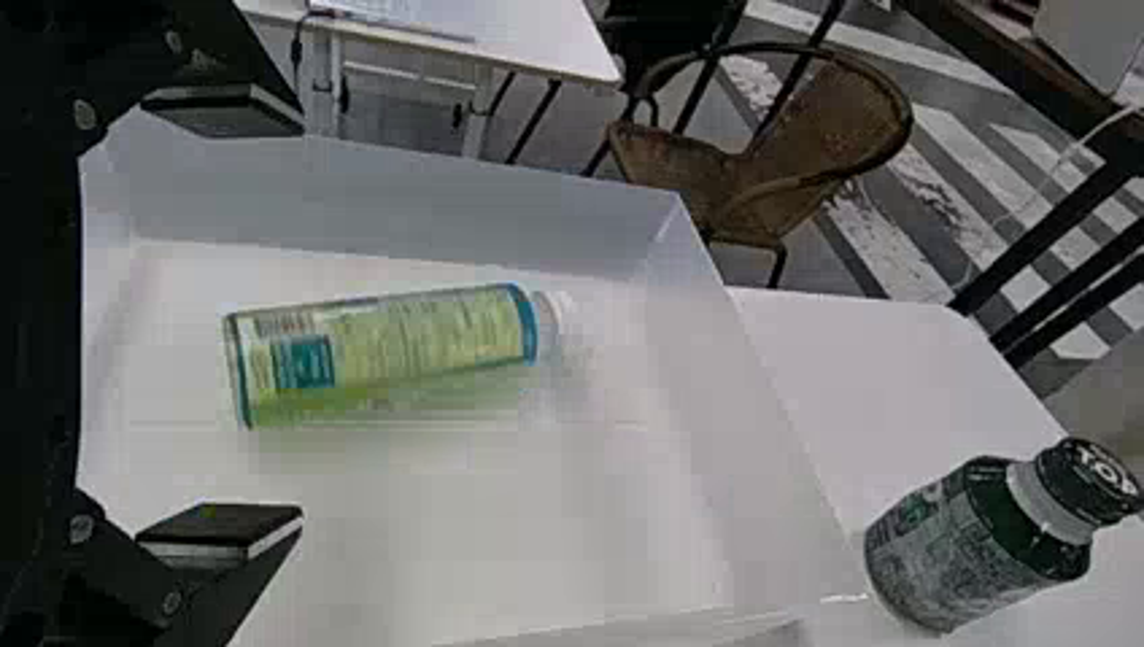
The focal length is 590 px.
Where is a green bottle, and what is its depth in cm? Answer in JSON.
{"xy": [389, 351], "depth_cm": 27.4}
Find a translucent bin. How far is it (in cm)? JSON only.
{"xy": [716, 419], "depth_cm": 33.4}
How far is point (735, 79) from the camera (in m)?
3.174
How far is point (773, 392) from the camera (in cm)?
29.2
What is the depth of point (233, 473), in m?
0.273
